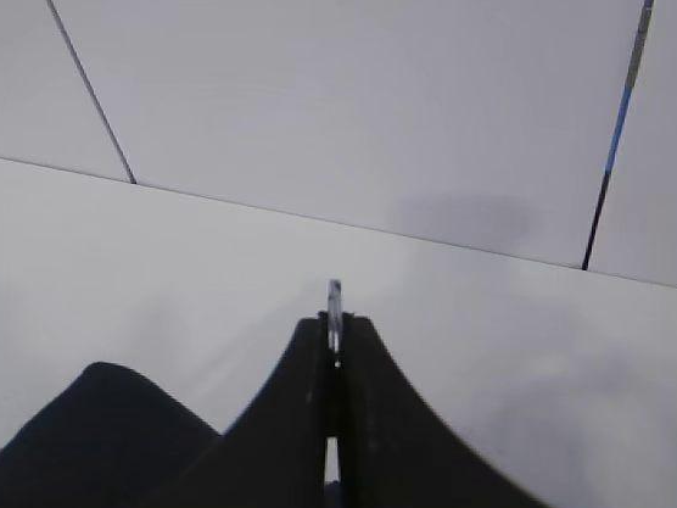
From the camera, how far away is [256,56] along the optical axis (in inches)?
16.52

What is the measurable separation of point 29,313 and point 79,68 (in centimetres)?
20.9

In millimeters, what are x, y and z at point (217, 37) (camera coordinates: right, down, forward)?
(-86, -155, 421)

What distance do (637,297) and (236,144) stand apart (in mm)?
324

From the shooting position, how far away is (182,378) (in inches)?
16.67

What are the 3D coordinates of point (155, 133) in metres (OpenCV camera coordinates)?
(-0.163, -0.107, 0.528)

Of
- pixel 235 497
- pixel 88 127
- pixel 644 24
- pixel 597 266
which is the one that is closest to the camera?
pixel 235 497

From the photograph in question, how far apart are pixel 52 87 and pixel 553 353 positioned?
0.475 m

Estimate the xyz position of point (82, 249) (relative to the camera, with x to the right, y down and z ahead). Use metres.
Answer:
(-0.229, -0.005, 0.536)

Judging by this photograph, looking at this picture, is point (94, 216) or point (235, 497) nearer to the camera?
point (235, 497)

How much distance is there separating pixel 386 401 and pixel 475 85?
1.038 feet

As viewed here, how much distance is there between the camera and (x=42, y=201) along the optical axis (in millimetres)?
595

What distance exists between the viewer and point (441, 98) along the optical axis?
383mm

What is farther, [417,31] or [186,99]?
[186,99]

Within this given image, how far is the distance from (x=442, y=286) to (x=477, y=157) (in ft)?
0.331

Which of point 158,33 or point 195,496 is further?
point 158,33

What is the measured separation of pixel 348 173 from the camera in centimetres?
46.6

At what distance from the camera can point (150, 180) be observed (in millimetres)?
584

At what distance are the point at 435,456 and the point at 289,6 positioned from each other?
35.9 centimetres

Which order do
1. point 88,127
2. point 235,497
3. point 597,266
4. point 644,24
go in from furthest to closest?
point 88,127 > point 597,266 > point 644,24 > point 235,497

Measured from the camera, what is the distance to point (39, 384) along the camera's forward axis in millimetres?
436

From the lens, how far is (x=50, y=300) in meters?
0.496

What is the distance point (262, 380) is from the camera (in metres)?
0.413
